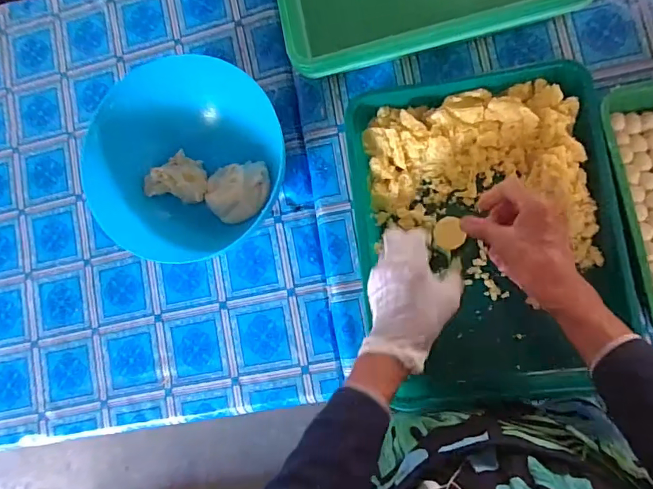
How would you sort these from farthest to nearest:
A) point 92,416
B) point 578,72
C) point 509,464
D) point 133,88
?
point 92,416 > point 133,88 > point 578,72 > point 509,464

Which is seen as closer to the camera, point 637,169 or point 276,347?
point 637,169

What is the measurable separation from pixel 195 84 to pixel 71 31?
11.86 inches

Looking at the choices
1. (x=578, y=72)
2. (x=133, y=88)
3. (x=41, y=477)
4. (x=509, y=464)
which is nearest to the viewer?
(x=509, y=464)

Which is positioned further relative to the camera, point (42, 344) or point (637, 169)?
point (42, 344)

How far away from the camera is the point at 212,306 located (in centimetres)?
60.7

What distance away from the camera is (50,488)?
52.32 inches

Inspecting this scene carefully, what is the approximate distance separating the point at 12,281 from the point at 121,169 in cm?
26.9

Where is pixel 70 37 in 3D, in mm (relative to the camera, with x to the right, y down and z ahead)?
(-386, -313, 680)

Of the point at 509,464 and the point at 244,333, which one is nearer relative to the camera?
the point at 509,464

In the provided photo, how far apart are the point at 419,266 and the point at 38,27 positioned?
0.68 m

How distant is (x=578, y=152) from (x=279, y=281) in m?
0.38

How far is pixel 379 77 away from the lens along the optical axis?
0.56 meters

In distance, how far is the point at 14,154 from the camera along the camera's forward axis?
2.206 feet

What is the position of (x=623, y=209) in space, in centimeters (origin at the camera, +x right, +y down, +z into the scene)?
(30.5, -3.6, 46.3)

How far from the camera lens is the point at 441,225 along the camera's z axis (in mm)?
533

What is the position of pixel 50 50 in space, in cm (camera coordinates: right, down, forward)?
(-41.8, -29.4, 68.2)

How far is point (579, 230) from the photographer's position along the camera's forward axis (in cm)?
49.0

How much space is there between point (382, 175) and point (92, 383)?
0.49m

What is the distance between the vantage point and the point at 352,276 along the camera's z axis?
1.801 ft

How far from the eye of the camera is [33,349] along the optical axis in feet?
2.09

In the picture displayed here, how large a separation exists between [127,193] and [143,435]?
0.95 m

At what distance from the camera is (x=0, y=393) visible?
2.086 ft
